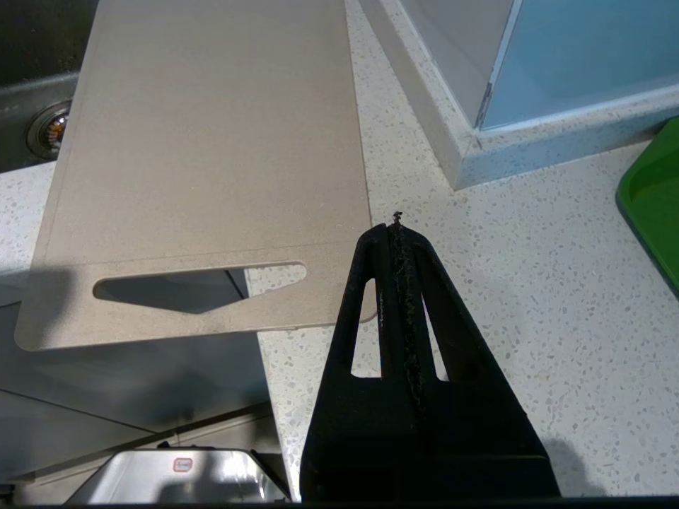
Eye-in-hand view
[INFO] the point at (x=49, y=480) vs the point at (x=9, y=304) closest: point at (x=9, y=304)
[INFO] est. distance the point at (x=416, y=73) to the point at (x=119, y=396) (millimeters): 604
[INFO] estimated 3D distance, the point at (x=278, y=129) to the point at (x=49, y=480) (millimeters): 1180
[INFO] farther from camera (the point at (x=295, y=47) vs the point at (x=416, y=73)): point at (x=295, y=47)
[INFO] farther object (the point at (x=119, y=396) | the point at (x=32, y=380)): point at (x=119, y=396)
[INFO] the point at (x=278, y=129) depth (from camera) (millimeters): 378
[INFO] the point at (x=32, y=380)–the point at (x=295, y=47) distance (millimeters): 473
